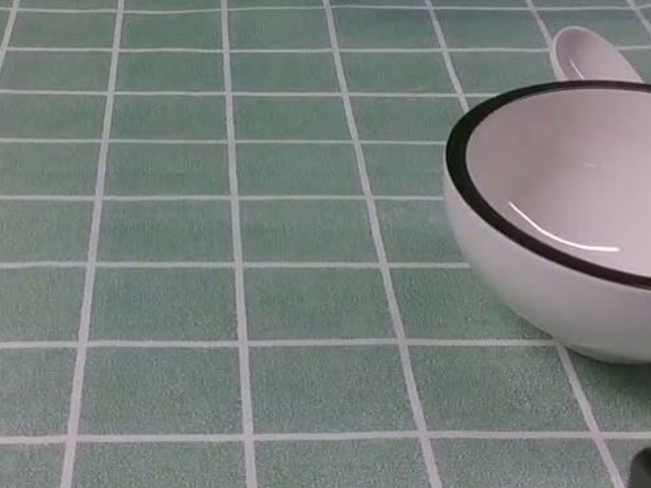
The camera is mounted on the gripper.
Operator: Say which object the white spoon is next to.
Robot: the bowl
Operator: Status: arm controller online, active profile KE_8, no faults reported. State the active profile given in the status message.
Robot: The active profile is KE_8.
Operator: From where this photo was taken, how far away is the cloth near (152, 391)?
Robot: 33.4 cm
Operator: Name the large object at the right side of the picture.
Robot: a white bowl with a black rim
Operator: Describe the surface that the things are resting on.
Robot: The things are on a green surface with a grid of white lines, like a checked tablecloth.
